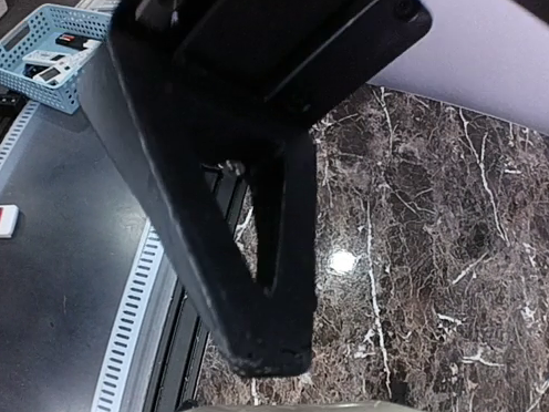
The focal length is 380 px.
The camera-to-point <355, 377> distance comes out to 0.43 metres.
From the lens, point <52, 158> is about 0.58 metres away.
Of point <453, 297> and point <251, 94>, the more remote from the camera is point <453, 297>.
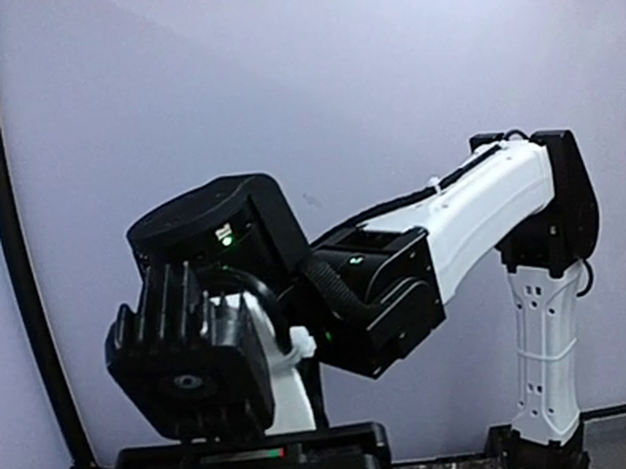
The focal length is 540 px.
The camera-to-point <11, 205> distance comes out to 0.81 metres.
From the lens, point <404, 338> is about 0.27 metres away.
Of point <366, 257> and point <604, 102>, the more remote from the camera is point <604, 102>.
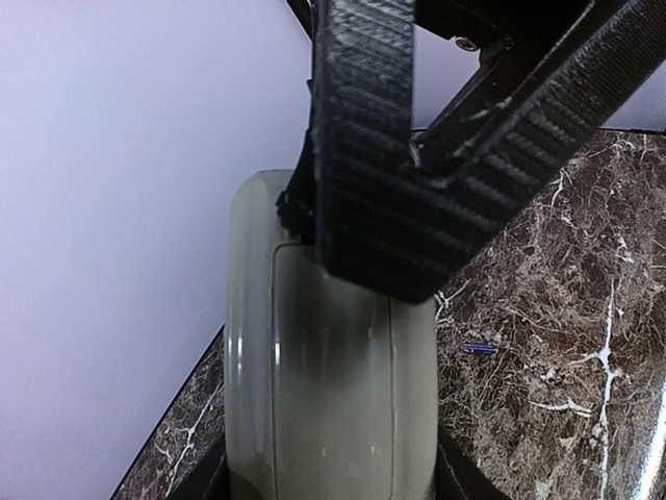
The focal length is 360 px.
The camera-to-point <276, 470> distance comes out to 0.06 metres.
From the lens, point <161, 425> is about 0.56 metres away.
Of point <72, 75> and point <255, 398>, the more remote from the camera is point <72, 75>.
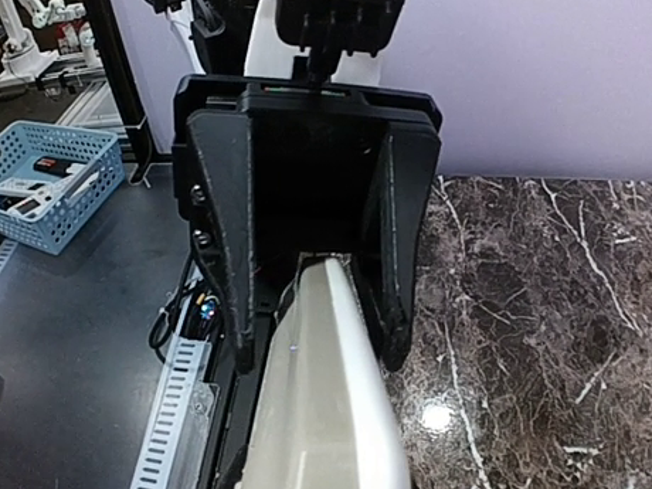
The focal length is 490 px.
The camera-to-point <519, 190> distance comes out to 0.68 metres.
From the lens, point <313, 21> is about 0.14 metres away.
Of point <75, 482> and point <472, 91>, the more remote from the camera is point <472, 91>.
